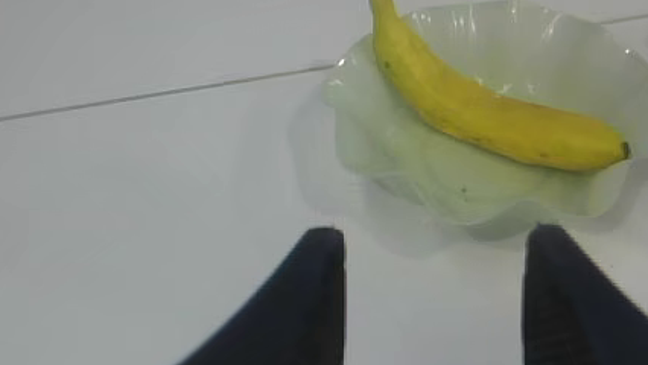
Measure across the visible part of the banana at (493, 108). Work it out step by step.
Actual size ≈ 17.4 cm
Edges: (373, 31), (589, 170)
Size in the image = √((589 − 373)² + (170 − 31)²) = 257 px
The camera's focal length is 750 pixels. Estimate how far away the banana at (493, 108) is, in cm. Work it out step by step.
Distance = focal length × actual size / size in the image = 750 × 17.4 / 257 = 50.8 cm
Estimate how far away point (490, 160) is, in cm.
50.4
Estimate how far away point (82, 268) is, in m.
0.450
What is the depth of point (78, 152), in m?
0.530
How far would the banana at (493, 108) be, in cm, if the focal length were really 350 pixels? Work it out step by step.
Distance = focal length × actual size / size in the image = 350 × 17.4 / 257 = 23.7 cm
